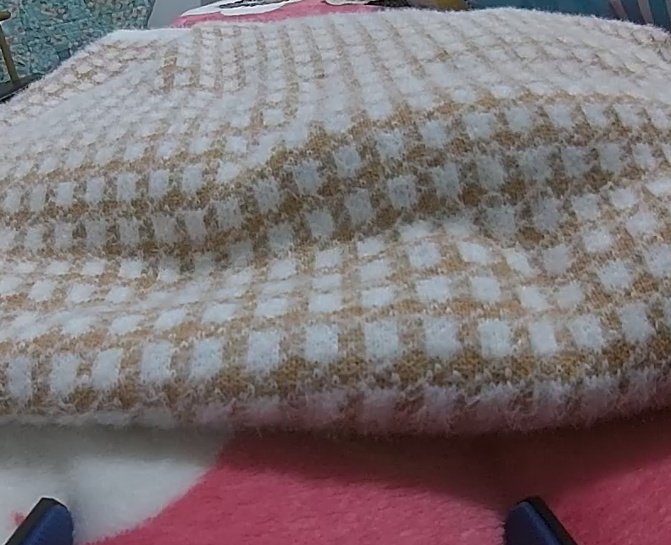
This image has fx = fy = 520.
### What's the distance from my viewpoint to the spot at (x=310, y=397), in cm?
12.9 cm.

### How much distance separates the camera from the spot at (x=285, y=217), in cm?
17.5 cm.

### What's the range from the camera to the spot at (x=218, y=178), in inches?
7.1 in.

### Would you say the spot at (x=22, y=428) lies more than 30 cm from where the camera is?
No.

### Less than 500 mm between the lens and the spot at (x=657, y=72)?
Yes.

